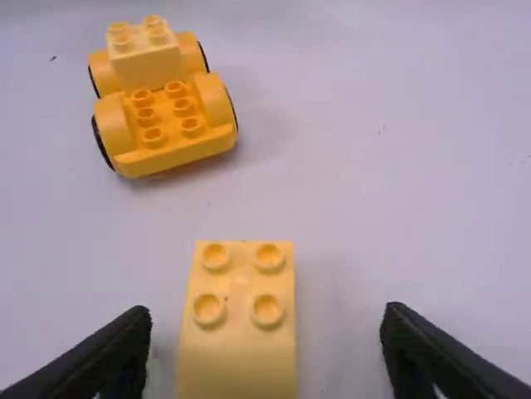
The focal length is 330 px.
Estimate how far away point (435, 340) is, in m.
0.07
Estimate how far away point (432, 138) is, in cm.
16.4
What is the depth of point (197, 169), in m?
0.16
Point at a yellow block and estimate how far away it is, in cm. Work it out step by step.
Location: (236, 351)
Edges: (182, 319), (294, 319)
Apparent size = 294 - 182 = 112 px
True size ~ 3.1 cm
Depth = focal length * true size / apparent size = 330 * 3.1 / 112 = 9.1 cm
